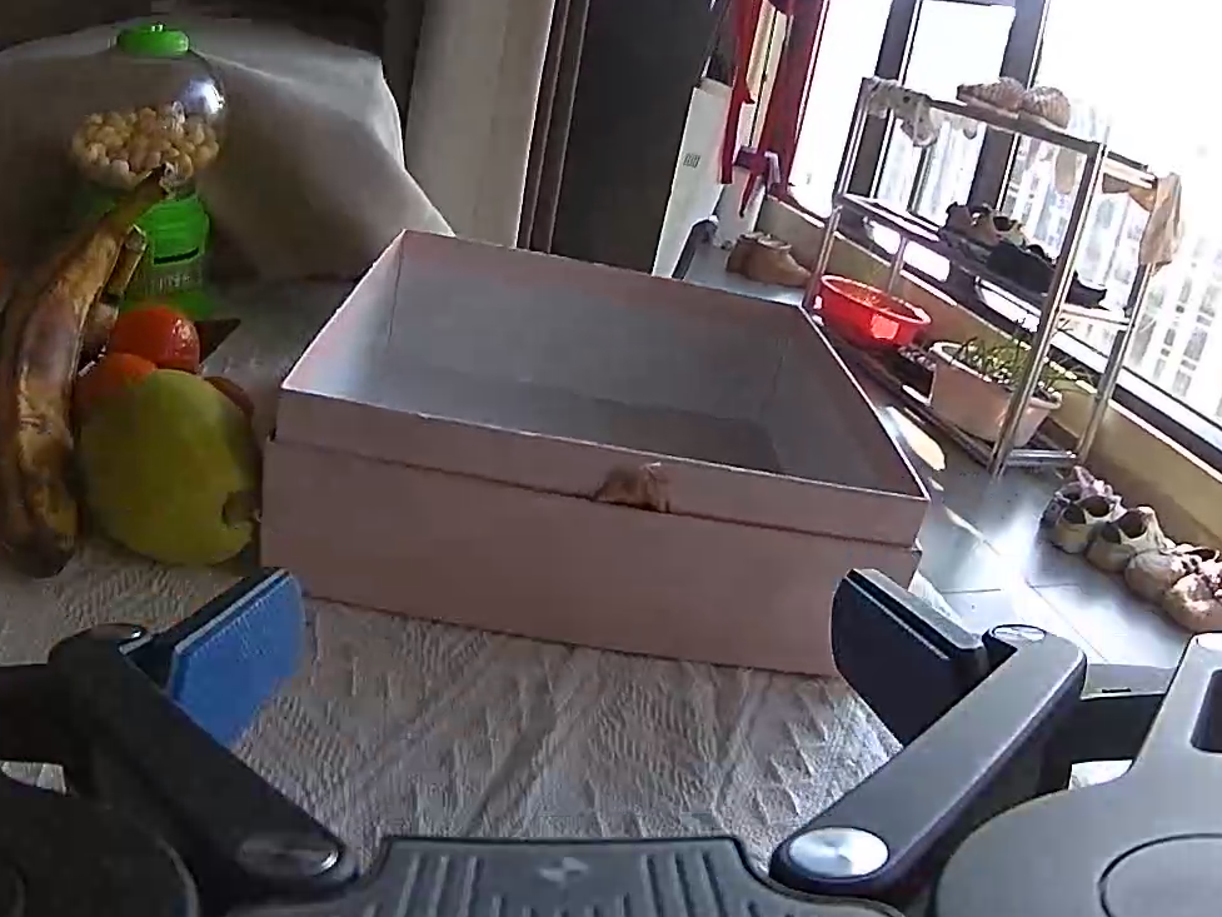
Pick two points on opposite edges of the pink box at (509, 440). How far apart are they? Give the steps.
Actual size ~ 18.8 cm
Opposite edges: (279, 401), (924, 511)
Size in pixels = sqrt((924 - 279)**2 + (511 - 401)**2) = 654 px
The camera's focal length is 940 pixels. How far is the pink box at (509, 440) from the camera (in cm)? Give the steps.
Distance from the camera = focal length * actual size / size in pixels = 940 * 18.8 / 654 = 27.0 cm
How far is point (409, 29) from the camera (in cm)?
65.7
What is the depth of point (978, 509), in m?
1.701
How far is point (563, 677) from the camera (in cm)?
26.0
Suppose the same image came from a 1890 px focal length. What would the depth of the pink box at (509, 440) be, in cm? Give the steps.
Distance from the camera = focal length * actual size / size in pixels = 1890 * 18.8 / 654 = 54.3 cm
